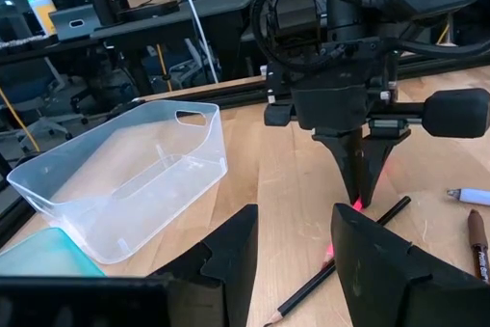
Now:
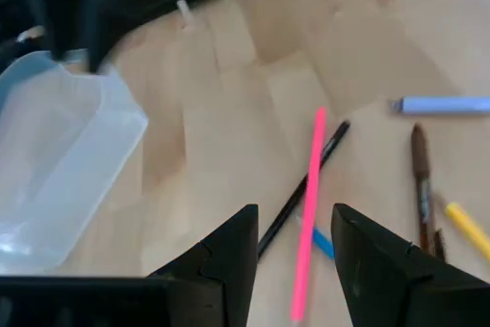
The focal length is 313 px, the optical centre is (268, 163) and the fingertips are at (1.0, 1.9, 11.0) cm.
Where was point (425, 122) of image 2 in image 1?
[481, 211]
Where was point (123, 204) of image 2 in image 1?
[190, 226]
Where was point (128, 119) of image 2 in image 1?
[215, 162]
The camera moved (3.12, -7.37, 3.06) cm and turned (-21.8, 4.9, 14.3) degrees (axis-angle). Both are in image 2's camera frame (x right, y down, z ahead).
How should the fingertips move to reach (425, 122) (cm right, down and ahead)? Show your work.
Same point in image 1: (481, 211)
Lens distortion: small
Without the rotation = (481, 211) rotated by (21.8, -4.9, -14.3) degrees = (443, 41)
Parallax in y = 41 − 122 = -81 px
Pixels from centre = 41 − 163 = -122 px
Depth = (focal length × move down − pixels from centre × move ahead) / parallax = (313 × (-7.37) − (-122) × 3.06) / (-81) = (-2306.81 − (-373.32)) / (-81) = -1933.49 / (-81) = 23.9 cm
Right of the camera ≈ 12.1 cm
Down from the camera ≈ -3.1 cm
Offset = (right, down, depth) − fingertips = (12.1, -3.1, 23.9) − (1.0, 1.9, 11.0) = (11.1, -5.0, 12.9) cm
Between the fingers? no
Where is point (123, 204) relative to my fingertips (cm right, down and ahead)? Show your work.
Same point in image 1: (190, 226)
Lens distortion: small
Without the rotation = (190, 226) rotated by (21.8, -4.9, -14.3) degrees = (166, 128)
Parallax in y = 128 − 204 = -76 px
Pixels from centre = 128 − 163 = -35 px
Depth = (focal length × move down − pixels from centre × move ahead) / parallax = (313 × (-7.37) − (-35) × 3.06) / (-76) = (-2306.81 − (-107.1)) / (-76) = -2199.71 / (-76) = 28.9 cm
Right of the camera ≈ -13.5 cm
Down from the camera ≈ 3.9 cm
Offset = (right, down, depth) − fingertips = (-13.5, 3.9, 28.9) − (1.0, 1.9, 11.0) = (-14.5, 2.0, 17.9) cm
Between the fingers? no
